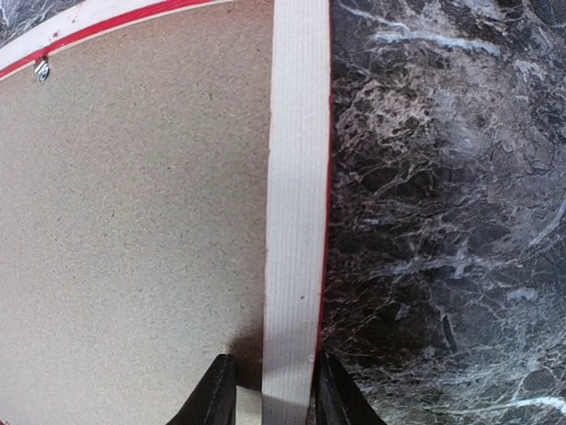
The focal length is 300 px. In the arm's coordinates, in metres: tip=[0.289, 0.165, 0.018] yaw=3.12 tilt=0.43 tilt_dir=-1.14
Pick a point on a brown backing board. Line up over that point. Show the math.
Brown backing board: pixel (133, 222)
Going straight down, the gripper lands at: (277, 363)
Error right in the image ≈ -0.056 m
Error up in the image ≈ 0.048 m
Image right, in the arm's axes = (cos(yaw), sin(yaw)) = (cos(3.12), sin(3.12)) = (-1.000, 0.022)
Image up, in the arm's axes = (-sin(yaw), cos(yaw)) = (-0.022, -1.000)
Move = error right · image right + error up · image up = -0.056 · (-1.000, 0.022) + 0.048 · (-0.022, -1.000) = (0.055, -0.049) m
Target = tip + move = (0.289, 0.165) + (0.055, -0.049) = (0.344, 0.116) m
Distance to move = √(0.055² + (-0.049)²) = 0.074 m
Lined up already (within 0.02 m)? 0.074 ≥ 0.02, so no
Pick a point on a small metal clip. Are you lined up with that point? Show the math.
Small metal clip: pixel (41, 70)
Going straight down, the gripper lands at: (277, 363)
Error right in the image ≈ -0.127 m
Error up in the image ≈ 0.126 m
Image right, in the arm's axes = (cos(yaw), sin(yaw)) = (cos(3.12), sin(3.12)) = (-1.000, 0.022)
Image up, in the arm's axes = (-sin(yaw), cos(yaw)) = (-0.022, -1.000)
Move = error right · image right + error up · image up = -0.127 · (-1.000, 0.022) + 0.126 · (-0.022, -1.000) = (0.124, -0.129) m
Target = tip + move = (0.289, 0.165) + (0.124, -0.129) = (0.413, 0.036) m
Distance to move = √(0.124² + (-0.129)²) = 0.179 m
Lined up (within 0.02 m)? 0.179 ≥ 0.02, so no
